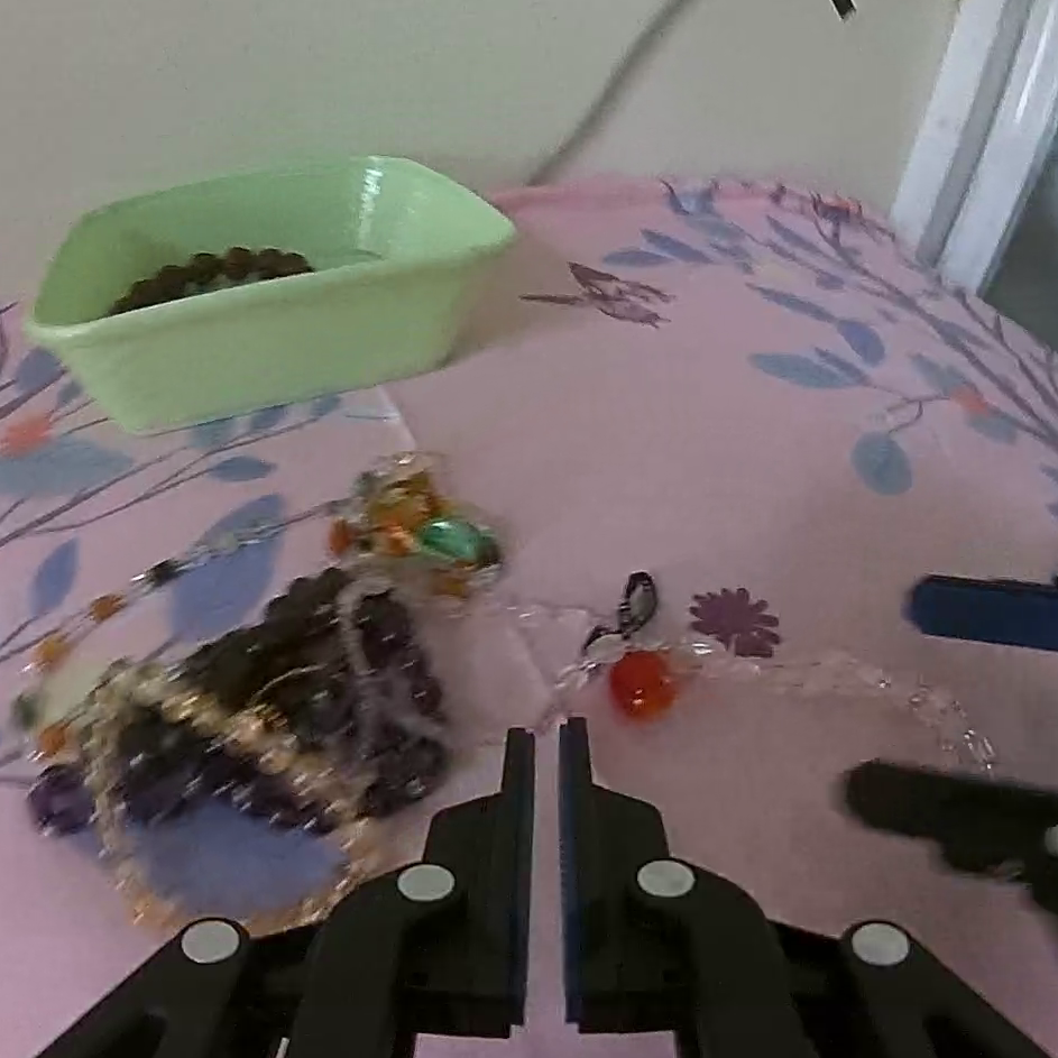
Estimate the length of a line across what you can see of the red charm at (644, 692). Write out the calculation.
True size ≈ 1.7 cm
Endpoints: (630, 652), (654, 717)
Size in pixels = √((654 - 630)² + (717 - 652)²) = 69 px
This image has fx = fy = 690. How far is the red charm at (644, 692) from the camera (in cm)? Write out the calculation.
Distance from the camera = focal length × true size / size in pixels = 690 × 1.7 / 69 = 17.0 cm
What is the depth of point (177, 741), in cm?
12.7
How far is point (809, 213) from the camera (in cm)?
46.9
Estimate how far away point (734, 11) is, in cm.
32.7
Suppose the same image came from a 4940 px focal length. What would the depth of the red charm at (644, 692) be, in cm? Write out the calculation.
Distance from the camera = focal length × true size / size in pixels = 4940 × 1.7 / 69 = 121.7 cm
